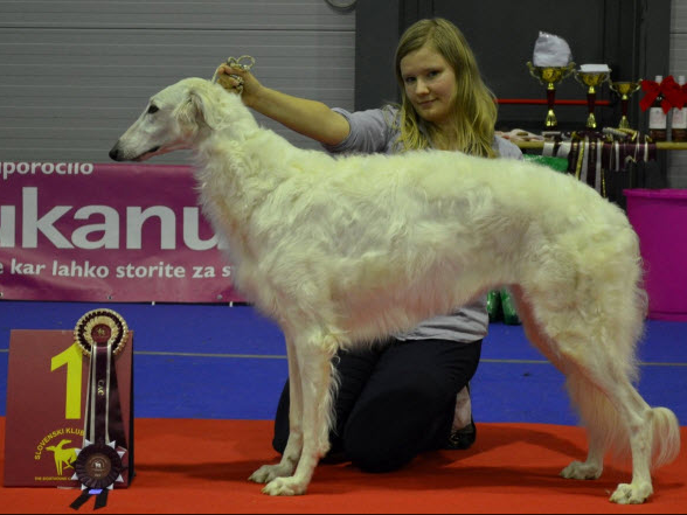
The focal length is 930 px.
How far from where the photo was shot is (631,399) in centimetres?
298

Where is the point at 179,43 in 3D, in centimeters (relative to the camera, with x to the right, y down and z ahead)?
(-158, -205, 898)

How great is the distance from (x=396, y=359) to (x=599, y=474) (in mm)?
848

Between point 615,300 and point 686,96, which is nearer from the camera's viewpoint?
point 615,300

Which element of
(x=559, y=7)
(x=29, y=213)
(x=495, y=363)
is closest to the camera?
(x=495, y=363)

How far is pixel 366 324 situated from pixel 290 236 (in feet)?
1.29

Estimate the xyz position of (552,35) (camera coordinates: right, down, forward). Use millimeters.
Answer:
(1763, -1877, 7900)

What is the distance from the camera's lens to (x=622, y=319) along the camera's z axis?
297 centimetres

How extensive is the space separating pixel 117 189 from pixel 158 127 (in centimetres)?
429

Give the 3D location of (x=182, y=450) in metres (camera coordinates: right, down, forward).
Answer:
(-0.62, 0.74, 3.59)

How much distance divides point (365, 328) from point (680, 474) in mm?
1241

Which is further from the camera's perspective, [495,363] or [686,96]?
[686,96]

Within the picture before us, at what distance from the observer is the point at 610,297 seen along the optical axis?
2.94m

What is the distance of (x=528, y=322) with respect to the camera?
10.6ft

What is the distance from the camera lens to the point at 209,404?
178 inches

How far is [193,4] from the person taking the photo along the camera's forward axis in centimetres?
894

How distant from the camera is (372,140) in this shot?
365 cm

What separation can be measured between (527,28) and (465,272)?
6.38m

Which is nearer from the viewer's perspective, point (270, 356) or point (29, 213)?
point (270, 356)

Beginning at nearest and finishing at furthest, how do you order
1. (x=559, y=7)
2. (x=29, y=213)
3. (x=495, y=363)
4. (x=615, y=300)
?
1. (x=615, y=300)
2. (x=495, y=363)
3. (x=29, y=213)
4. (x=559, y=7)

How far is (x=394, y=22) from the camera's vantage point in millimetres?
8625

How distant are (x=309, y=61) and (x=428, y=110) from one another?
18.3 ft

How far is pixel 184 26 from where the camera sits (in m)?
8.96
